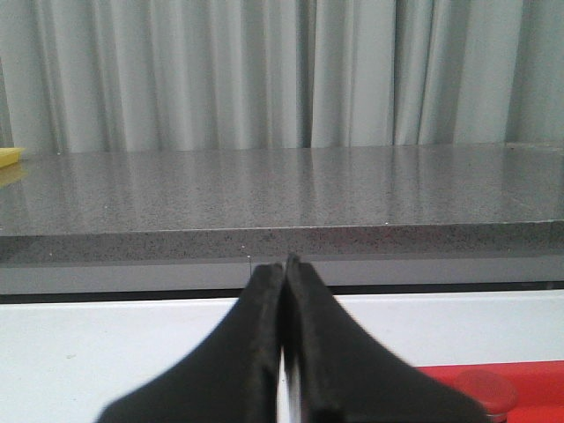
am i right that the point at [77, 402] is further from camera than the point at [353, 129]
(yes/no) no
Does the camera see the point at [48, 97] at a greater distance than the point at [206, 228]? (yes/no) yes
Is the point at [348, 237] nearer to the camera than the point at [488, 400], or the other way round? the point at [488, 400]
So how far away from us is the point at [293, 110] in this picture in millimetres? 1050 mm
